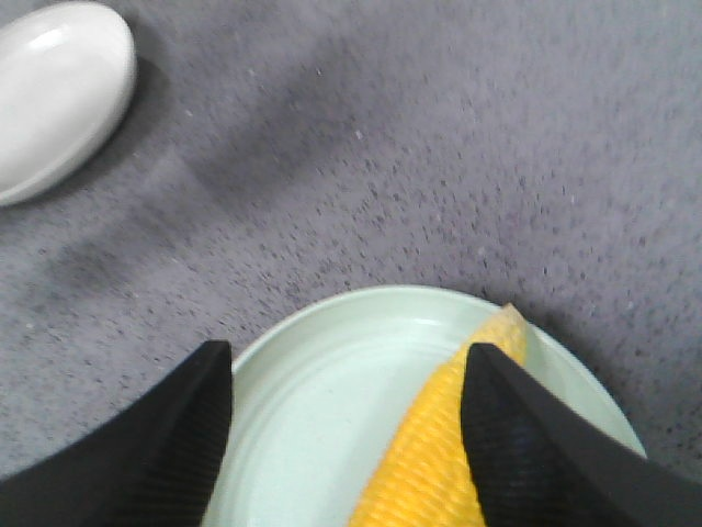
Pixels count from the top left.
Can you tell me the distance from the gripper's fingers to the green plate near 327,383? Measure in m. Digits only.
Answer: 0.145
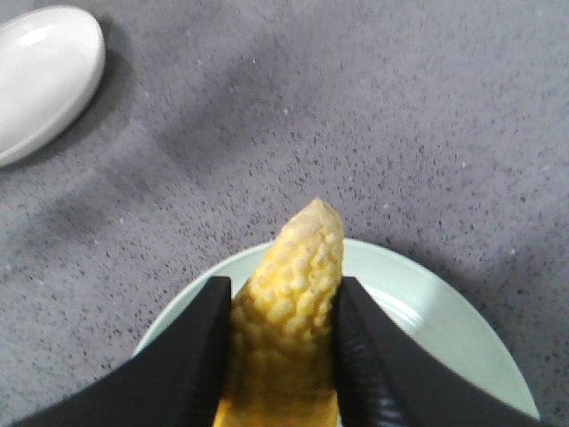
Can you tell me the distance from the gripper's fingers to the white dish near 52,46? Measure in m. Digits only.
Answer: 0.437
